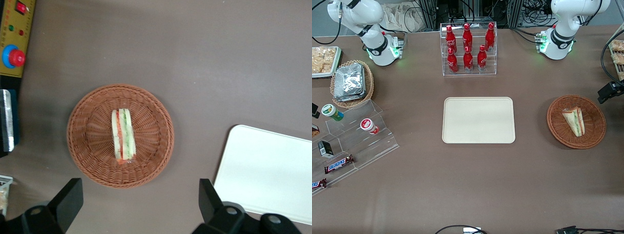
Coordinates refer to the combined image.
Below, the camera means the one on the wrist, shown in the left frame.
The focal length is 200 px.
Query: The sandwich at (123,135) is how far from the camera, in m? Round it. Use a full sentence.
Result: The depth at the sandwich at (123,135) is 0.51 m.
Query: Can you tell how far the basket at (84,146) is from the camera, in m? Round it. Use a full sentence.
Result: Relative to the camera, the basket at (84,146) sits at a depth of 0.58 m.
Query: From this vantage point, how far off is the tray at (273,171), in m? Round it. Use a full sentence.
Result: The tray at (273,171) sits 0.62 m from the camera.
Query: How much distance separates the camera from the surface at (262,104), in m? Round it. Use a full sentence.
Result: The surface at (262,104) lies at roughly 0.59 m from the camera.
